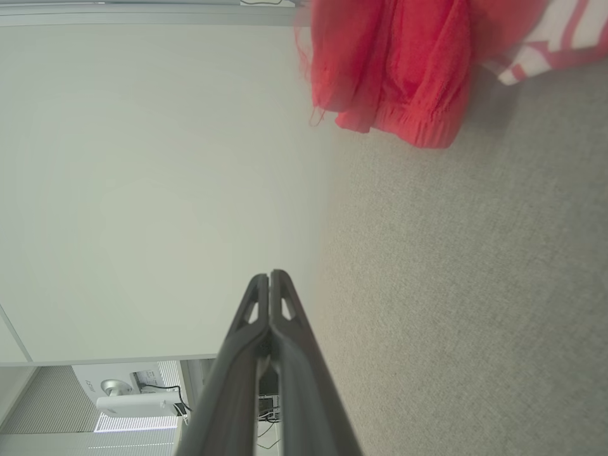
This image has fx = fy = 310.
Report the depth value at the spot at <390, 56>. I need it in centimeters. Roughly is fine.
About 17 centimeters.

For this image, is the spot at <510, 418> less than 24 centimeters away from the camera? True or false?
True.

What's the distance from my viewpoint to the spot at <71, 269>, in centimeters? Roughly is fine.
About 73 centimeters.

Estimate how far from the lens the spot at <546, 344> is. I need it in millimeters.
About 145 millimeters.

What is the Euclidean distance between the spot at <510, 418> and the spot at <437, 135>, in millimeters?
About 147 millimeters.

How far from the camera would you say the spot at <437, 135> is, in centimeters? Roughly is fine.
About 16 centimeters.

